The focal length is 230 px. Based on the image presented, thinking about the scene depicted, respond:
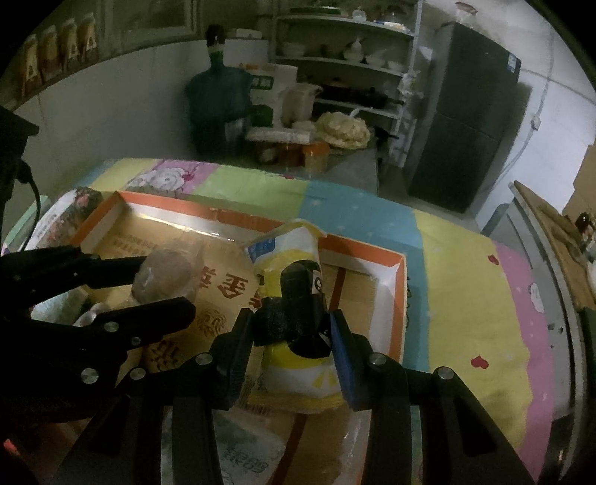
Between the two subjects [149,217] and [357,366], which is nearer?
[357,366]

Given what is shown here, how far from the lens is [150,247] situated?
0.616 ft

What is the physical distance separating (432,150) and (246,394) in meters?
1.77

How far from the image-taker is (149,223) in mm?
207

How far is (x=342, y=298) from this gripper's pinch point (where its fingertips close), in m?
0.05

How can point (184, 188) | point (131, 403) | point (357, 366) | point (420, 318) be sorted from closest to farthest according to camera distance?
1. point (131, 403)
2. point (357, 366)
3. point (420, 318)
4. point (184, 188)

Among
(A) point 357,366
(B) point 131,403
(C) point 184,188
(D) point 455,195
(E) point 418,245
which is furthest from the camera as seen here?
(D) point 455,195

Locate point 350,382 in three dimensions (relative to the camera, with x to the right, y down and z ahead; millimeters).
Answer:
(21, 45, 71)

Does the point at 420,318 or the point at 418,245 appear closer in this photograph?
the point at 420,318

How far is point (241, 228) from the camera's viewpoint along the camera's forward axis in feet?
0.60

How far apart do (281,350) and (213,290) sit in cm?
8.3

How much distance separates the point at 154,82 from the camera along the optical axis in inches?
20.53

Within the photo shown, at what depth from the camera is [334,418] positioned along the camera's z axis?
111mm

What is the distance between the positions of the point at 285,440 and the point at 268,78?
126.9 centimetres

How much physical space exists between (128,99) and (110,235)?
0.63m

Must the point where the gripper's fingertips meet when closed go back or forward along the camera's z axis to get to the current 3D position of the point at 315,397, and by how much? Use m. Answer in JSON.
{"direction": "back", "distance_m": 0.031}

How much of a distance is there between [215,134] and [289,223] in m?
0.87

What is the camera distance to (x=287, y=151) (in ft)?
2.64

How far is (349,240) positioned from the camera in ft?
0.51

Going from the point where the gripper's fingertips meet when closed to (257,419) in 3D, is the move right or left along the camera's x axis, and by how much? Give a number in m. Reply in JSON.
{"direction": "left", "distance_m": 0.022}

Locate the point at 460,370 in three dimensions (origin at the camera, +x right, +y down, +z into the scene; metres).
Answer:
(0.127, 0.087, 0.123)

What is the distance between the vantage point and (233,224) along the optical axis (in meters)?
0.18

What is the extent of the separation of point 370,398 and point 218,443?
0.06m

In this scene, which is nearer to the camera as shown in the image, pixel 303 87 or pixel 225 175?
pixel 225 175

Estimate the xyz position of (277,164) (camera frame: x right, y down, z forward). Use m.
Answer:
(-0.062, -0.355, 0.853)

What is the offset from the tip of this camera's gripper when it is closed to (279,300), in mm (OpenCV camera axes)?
(-8, -13, -15)

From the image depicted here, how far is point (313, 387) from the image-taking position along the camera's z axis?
98mm
